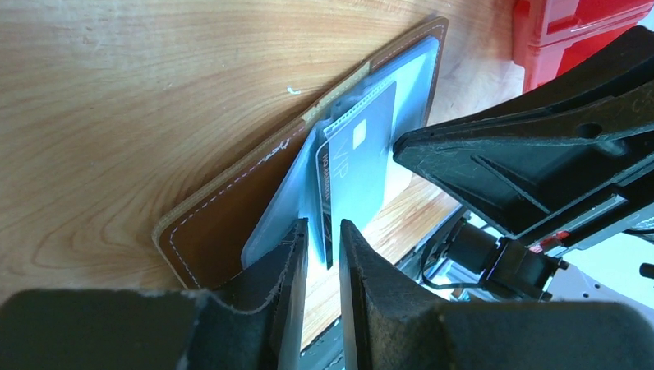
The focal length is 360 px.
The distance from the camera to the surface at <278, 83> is 109 mm.
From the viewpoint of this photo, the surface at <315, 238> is 165 mm away.
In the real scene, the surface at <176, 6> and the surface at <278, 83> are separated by 39 mm, point to point.
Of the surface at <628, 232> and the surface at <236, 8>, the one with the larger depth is the surface at <628, 232>.
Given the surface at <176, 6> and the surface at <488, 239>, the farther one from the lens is the surface at <488, 239>.
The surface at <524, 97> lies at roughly 170 mm from the camera.
